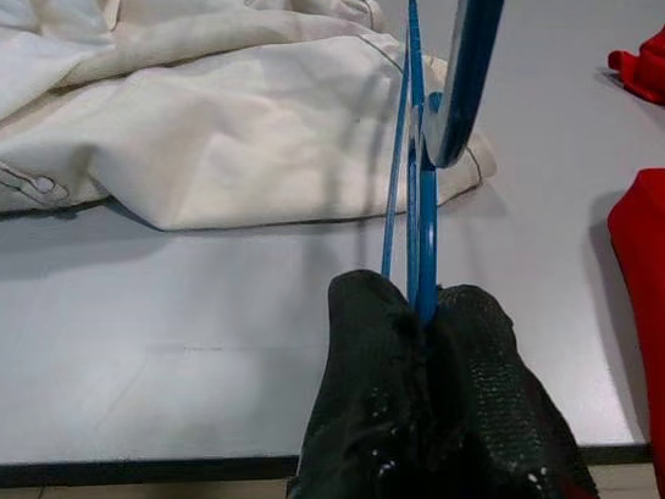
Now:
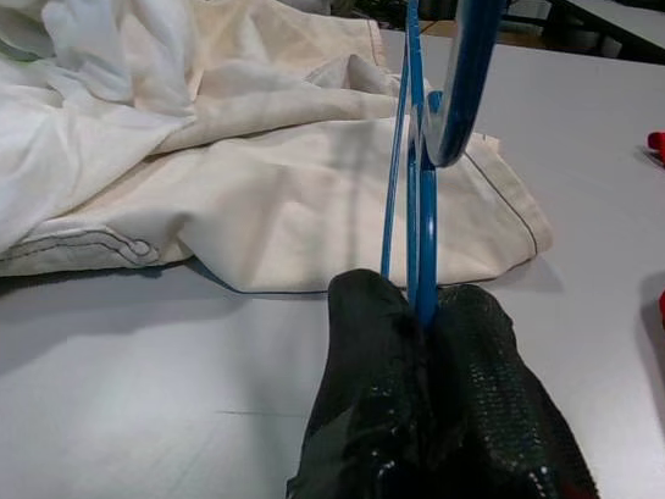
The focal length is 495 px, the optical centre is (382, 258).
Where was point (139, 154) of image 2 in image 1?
[43, 84]
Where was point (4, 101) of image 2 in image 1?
out of view
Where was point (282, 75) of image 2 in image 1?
out of view
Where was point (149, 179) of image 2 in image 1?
[56, 112]
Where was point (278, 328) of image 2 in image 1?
[208, 265]
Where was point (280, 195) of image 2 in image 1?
[206, 127]
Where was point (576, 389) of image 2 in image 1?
[518, 311]
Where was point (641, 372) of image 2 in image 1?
[585, 291]
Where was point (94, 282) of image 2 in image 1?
[4, 227]
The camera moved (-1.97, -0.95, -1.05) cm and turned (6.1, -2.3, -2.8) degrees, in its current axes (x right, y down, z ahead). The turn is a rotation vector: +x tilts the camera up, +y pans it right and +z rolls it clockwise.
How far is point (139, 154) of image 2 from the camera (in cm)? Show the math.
In image 1: (43, 84)
Lens distortion: small
With the camera's turn undone = (43, 84) rotated by (-6.1, 2.3, 2.8) degrees = (89, 130)
Disparity in x = 89 - 139 = -50 px
Pixels from centre = 89 - 382 = -293 px
Depth = (focal length * move right - pixels from centre * move ahead) / disparity = (495 * (-1.97) - (-293) * (-1.05)) / (-50) = (-975.15 - 307.65) / (-50) = -1282.8 / (-50) = 25.7 cm
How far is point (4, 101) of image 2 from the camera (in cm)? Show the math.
In image 1: out of view, so can't triangulate
Depth ~ 22.7 cm
